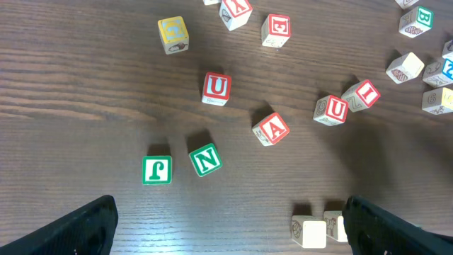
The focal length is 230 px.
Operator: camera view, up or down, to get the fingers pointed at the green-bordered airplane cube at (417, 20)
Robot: Up.
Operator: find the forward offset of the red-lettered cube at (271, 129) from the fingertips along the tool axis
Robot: 17.8 cm.
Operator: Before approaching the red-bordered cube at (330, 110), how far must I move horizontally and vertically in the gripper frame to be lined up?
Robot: 13.4 cm to the right and 3.8 cm down.
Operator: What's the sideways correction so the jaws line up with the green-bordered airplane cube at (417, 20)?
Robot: 29.3 cm to the right.
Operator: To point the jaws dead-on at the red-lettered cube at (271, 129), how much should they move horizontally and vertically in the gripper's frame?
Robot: 5.2 cm to the right and 5.2 cm down.
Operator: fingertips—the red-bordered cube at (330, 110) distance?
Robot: 25.0 cm.
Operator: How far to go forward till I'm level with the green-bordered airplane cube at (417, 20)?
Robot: 32.0 cm.
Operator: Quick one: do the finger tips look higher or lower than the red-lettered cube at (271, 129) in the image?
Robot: Lower.
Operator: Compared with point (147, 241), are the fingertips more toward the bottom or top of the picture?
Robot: Top.
